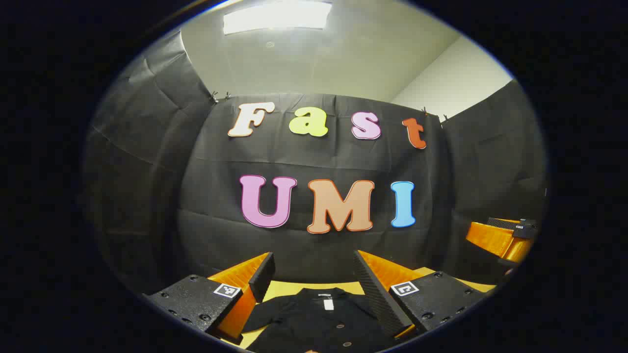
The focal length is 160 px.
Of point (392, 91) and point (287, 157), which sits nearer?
point (287, 157)

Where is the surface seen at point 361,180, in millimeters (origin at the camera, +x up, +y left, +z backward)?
(-10, -239, -757)

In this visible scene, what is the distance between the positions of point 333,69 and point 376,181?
1929mm

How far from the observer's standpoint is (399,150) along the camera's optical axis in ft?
2.598

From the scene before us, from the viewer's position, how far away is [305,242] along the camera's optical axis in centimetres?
68.6

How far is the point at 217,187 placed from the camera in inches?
29.88

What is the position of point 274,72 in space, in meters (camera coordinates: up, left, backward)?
(1.751, 0.564, -1.701)

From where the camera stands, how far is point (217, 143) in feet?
2.744

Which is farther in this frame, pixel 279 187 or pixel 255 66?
pixel 255 66

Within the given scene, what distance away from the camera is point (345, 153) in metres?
0.808

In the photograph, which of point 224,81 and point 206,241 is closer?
point 206,241

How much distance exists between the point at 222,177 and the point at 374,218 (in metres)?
0.866

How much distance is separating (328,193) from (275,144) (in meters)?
0.426

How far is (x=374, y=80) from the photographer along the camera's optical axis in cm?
169.3

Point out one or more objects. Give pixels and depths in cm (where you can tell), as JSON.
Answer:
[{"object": "black garment", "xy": [319, 318]}, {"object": "yellow desk", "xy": [282, 289], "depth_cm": 52.6}]

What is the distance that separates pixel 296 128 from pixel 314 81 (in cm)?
165.0

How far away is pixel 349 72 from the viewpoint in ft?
5.400

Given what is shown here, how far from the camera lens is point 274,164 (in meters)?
0.801
